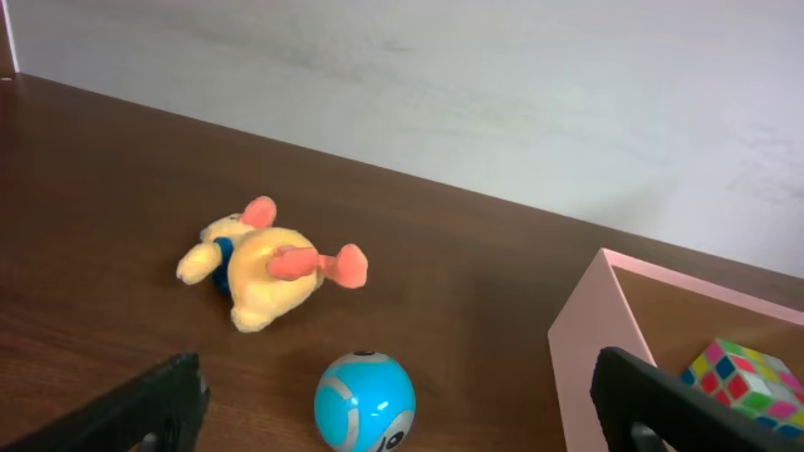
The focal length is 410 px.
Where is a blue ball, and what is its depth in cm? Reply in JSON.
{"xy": [364, 393], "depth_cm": 21.5}
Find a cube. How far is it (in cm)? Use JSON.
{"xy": [744, 377], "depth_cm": 31.0}
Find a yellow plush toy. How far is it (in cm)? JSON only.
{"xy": [264, 263], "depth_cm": 27.6}
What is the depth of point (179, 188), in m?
0.430
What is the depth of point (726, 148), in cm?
58.2
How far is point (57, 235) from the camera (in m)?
0.329
